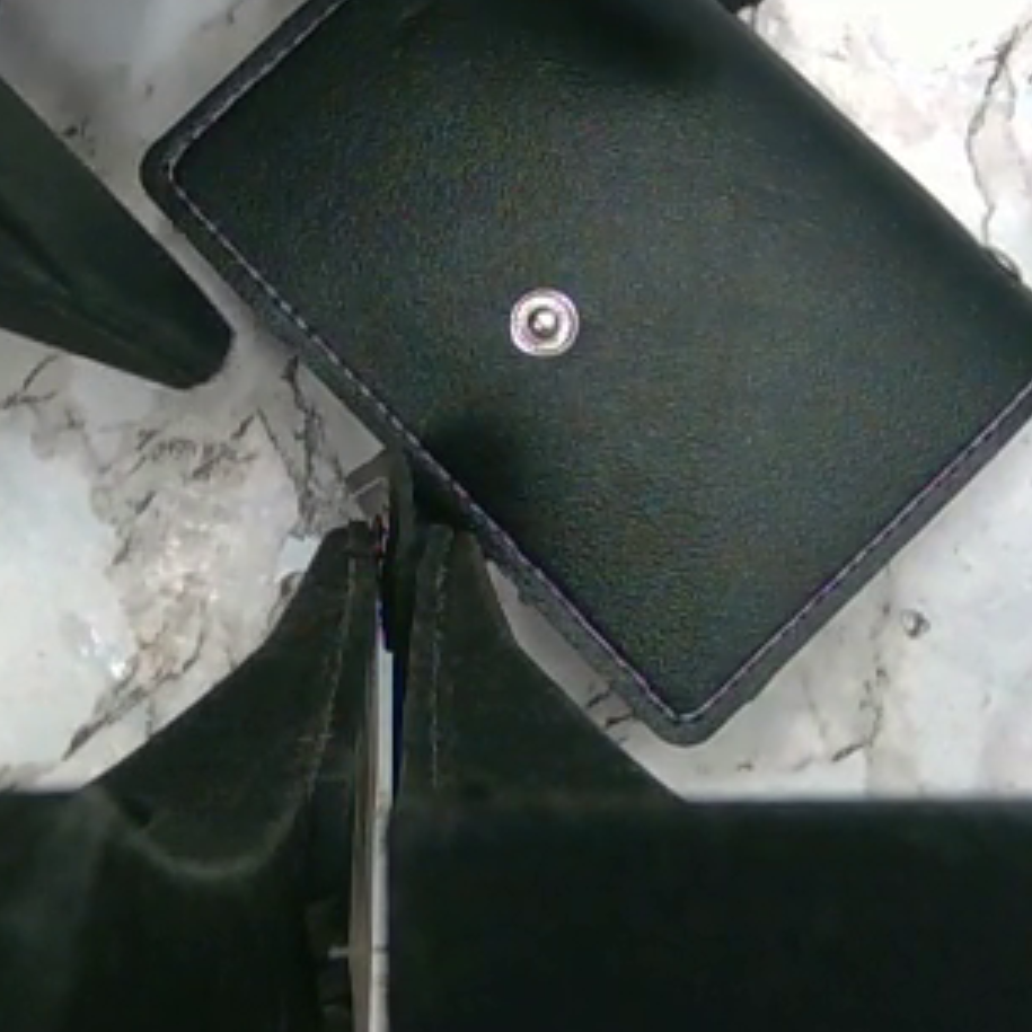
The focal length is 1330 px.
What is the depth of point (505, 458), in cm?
16.8
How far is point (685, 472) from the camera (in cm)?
16.7
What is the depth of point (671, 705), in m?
0.17
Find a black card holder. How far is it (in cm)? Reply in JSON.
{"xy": [664, 329], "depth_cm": 17.0}
